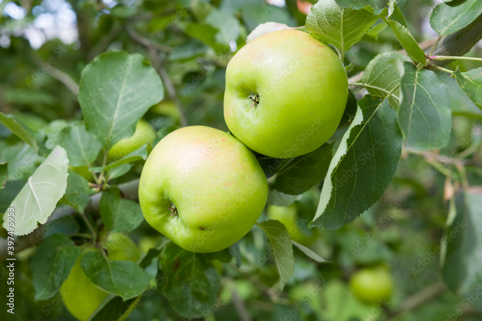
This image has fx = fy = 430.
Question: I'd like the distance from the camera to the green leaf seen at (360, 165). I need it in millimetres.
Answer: I'd say 249 millimetres.

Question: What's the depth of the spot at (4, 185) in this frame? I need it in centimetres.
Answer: Somewhere near 30.5 centimetres.

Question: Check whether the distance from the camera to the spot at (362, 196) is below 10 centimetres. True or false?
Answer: false

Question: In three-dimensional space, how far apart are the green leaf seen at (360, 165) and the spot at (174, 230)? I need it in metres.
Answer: About 0.115 metres.

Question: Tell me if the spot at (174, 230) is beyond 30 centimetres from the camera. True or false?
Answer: false

